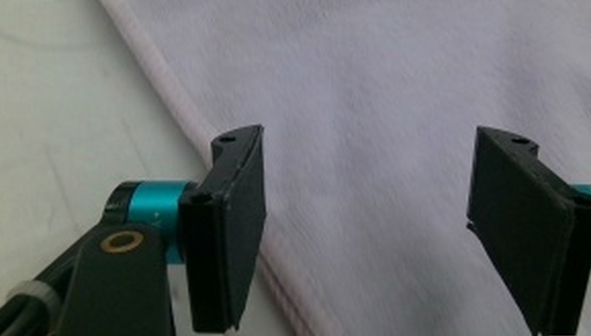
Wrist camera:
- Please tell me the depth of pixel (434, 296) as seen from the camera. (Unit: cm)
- That's 11.6 cm.
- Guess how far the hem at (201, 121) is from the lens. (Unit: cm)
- I'd estimate 11.7 cm.
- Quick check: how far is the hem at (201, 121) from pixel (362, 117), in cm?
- It's about 4.6 cm.
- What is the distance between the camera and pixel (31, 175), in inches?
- Approximately 4.5 in.
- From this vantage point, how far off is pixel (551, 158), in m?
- 0.141 m or so.
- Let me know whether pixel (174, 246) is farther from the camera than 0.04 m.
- yes
